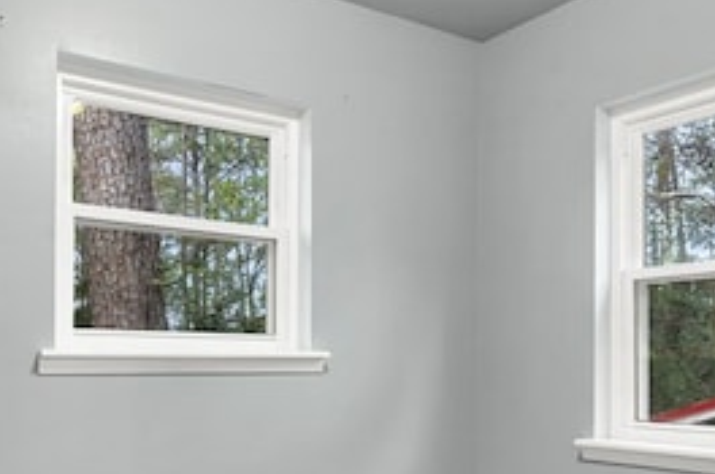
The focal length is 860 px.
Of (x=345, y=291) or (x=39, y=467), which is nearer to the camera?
(x=39, y=467)

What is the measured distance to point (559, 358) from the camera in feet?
10.5

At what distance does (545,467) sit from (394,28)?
179 cm

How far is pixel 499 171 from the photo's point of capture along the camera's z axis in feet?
11.7

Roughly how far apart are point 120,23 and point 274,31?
57 cm

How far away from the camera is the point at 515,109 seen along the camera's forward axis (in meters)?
3.55

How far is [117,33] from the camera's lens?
284 centimetres

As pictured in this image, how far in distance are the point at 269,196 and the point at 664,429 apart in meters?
1.64

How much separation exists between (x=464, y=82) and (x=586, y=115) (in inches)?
25.0

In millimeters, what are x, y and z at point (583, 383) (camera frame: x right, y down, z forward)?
(826, 541, 3106)

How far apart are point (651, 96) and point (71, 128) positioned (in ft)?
6.38

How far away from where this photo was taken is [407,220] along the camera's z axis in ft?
11.3

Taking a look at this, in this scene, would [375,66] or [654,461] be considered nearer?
[654,461]

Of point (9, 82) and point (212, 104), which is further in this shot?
point (212, 104)

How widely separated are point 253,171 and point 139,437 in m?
1.06

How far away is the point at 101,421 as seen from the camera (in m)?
2.62

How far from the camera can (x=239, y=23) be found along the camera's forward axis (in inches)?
123

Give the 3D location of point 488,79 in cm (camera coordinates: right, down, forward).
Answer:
(54, -62, 370)

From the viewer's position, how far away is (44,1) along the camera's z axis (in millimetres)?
2714

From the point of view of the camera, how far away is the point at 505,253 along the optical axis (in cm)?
349

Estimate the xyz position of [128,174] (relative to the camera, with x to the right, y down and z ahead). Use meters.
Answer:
(-0.76, -0.19, 2.94)
